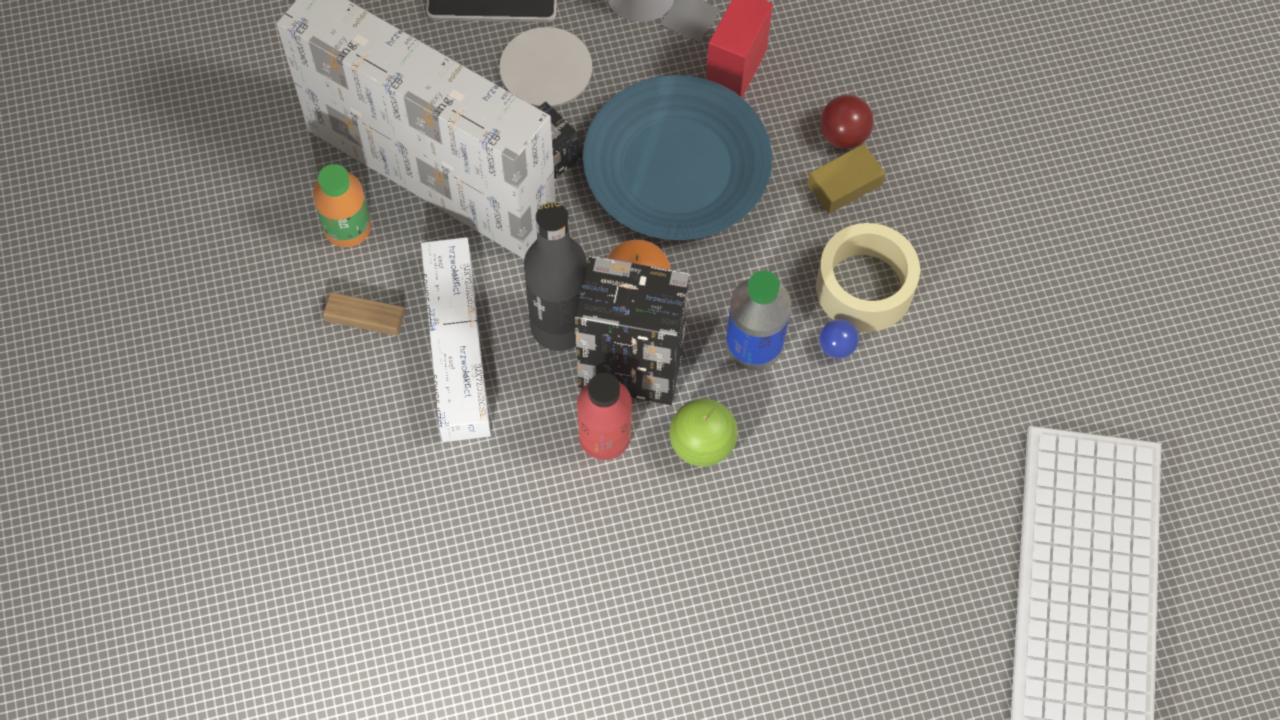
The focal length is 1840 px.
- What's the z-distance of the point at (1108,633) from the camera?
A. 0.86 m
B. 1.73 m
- B. 1.73 m
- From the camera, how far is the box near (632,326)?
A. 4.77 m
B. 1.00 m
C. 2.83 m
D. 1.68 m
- D. 1.68 m
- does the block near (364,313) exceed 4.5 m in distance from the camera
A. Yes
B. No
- B. No
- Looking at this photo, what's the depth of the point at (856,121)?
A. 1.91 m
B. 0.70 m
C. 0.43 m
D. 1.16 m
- A. 1.91 m
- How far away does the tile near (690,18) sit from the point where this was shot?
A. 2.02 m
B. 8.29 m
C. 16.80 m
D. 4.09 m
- A. 2.02 m
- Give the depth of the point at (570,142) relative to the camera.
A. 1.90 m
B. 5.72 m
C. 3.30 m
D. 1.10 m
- A. 1.90 m
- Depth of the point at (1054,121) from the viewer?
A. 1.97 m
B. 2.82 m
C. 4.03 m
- A. 1.97 m
